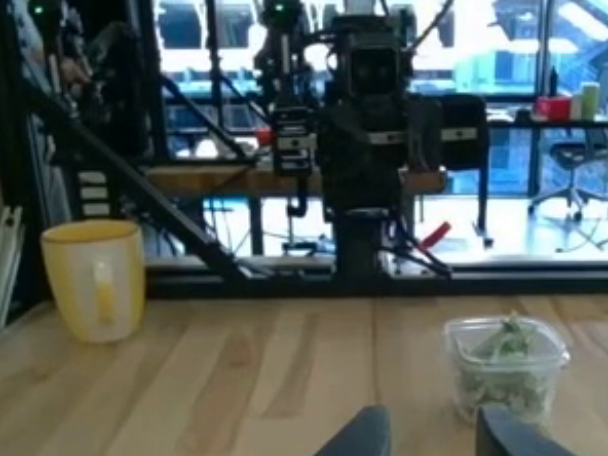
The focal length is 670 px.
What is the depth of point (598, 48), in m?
4.13
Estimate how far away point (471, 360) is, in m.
0.47
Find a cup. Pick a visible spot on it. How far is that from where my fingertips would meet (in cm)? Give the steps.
Where the fingertips would meet: pixel (449, 443), depth ≈ 10.9 cm
Cup: pixel (93, 247), depth ≈ 58.3 cm
Forward = object depth − fingertip depth = 58.3 − 10.9 = 47.4 cm
Right of the fingertips ≈ -26.4 cm
Down from the fingertips ≈ -8.9 cm
Total distance = √(forward² + right² + down²) = √(47.4² + (-26.4)² + (-8.9)²) = 55.0 cm
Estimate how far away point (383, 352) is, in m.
0.62
